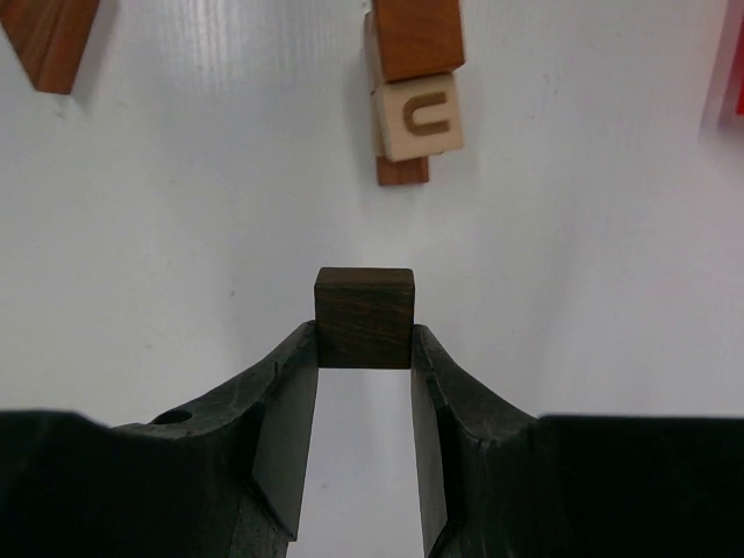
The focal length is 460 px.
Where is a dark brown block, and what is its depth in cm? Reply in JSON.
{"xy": [363, 305], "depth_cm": 13.9}
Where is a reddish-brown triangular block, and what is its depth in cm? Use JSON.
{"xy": [48, 31], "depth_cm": 21.4}
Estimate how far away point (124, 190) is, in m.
0.27
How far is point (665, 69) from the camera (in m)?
0.26
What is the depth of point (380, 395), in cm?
32.1
